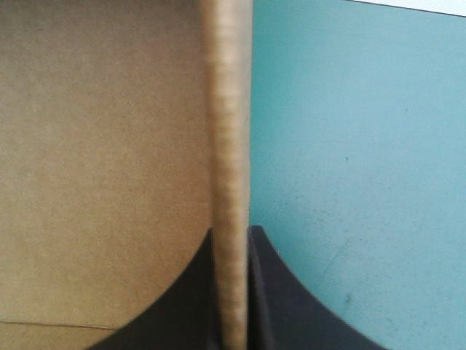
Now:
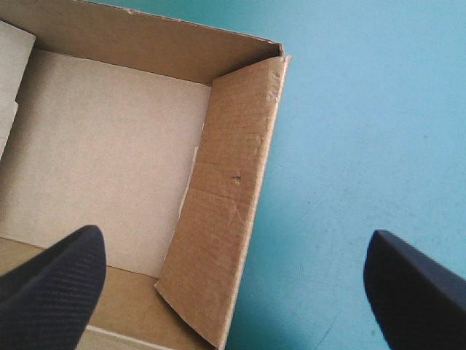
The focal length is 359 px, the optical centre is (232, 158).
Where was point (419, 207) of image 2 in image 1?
[346, 213]
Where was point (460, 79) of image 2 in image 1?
[370, 114]
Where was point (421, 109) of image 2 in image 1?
[341, 139]
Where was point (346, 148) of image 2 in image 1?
[285, 173]
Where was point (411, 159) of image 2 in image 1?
[336, 177]
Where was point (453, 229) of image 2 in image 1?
[375, 229]
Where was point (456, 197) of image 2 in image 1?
[375, 204]
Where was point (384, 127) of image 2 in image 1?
[313, 155]
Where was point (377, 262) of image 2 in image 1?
on the gripper
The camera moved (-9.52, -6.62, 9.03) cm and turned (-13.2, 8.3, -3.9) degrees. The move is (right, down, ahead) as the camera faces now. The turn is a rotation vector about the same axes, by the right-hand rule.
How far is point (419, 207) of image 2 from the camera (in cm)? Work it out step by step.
Same point in image 1: (346, 213)
Lens distortion: small
Corrected for the turn = (346, 213) rotated by (13.2, -8.3, 3.9) degrees = (289, 135)
Shift in x = 289 - 419 = -130 px
Pixels from centre = 289 - 232 = 57 px
Depth = (focal length * move right - pixels from centre * move ahead) / shift = (359 * (-9.52) - 57 * 9.03) / (-130) = (-3417.68 - 514.71) / (-130) = -3932.39 / (-130) = 30.2 cm
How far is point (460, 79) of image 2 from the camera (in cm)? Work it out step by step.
Same point in image 1: (370, 114)
Lens distortion: small
Corrected for the turn = (370, 114) rotated by (13.2, -8.3, 3.9) degrees = (324, 38)
Shift in x = 324 - 460 = -136 px
Pixels from centre = 324 - 232 = 92 px
Depth = (focal length * move right - pixels from centre * move ahead) / shift = (359 * (-9.52) - 92 * 9.03) / (-136) = (-3417.68 - 830.76) / (-136) = -4248.44 / (-136) = 31.2 cm
